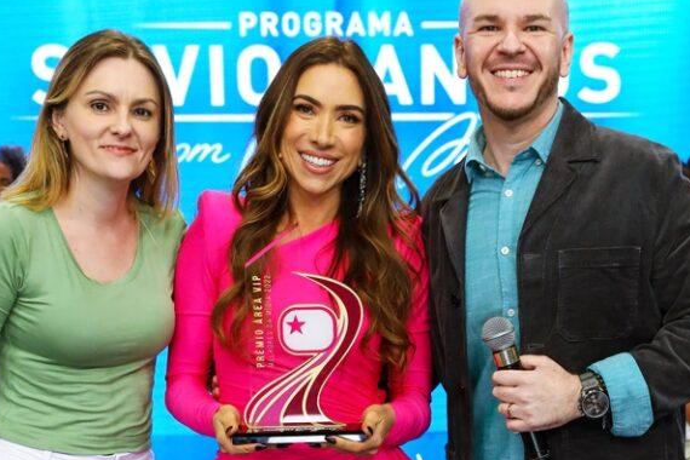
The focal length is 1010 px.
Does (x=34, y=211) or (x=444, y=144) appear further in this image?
(x=444, y=144)

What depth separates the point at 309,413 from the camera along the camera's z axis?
2.21m

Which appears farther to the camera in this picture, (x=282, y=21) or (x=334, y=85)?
(x=282, y=21)

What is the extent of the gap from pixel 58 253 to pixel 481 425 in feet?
3.24

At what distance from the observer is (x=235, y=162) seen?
5.65 meters

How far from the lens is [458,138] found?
566 cm

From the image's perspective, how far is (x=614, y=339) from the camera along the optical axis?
2080 millimetres

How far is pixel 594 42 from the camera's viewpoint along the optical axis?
574cm

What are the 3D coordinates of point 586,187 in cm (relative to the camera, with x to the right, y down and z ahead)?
(50, -9, 211)

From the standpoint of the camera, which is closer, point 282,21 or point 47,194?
point 47,194

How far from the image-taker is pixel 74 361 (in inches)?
85.6

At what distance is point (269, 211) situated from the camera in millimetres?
2364

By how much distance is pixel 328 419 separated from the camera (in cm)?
217

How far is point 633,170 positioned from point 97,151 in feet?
3.78

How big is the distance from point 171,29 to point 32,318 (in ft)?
12.0

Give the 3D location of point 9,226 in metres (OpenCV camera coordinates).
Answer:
(-0.72, -0.01, 2.16)

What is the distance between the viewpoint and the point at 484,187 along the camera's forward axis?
2.26 meters

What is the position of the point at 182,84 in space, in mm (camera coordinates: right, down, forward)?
(-897, -804, 5574)

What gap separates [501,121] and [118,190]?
881 mm

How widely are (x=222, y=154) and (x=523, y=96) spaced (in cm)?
366

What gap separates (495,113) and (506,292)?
0.38 meters
